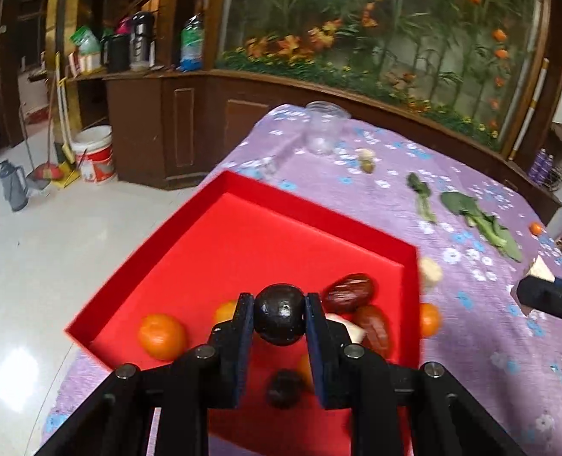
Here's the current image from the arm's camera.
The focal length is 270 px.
1. Compare the depth of the red tray @ [237, 238] and the dark round fruit @ [279, 313]; which is closer to the camera?
a) the dark round fruit b) the red tray
a)
2. Checking: how far is the spot at [343, 418] from my camera right now?
a) 29.8 cm b) 14.9 cm
b)
3. depth of the spot at [178, 174]
a) 278.9 cm b) 84.3 cm c) 153.4 cm
c)
4. In the actual world, the red tray @ [237, 238] is how far from the dark round fruit @ [279, 313]?
a) 7.0 cm b) 15.8 cm c) 23.8 cm d) 10.6 cm
b)
5. Between the spot at [310, 154] and the spot at [285, 13], which is at greater depth?
a) the spot at [310, 154] b) the spot at [285, 13]
b)
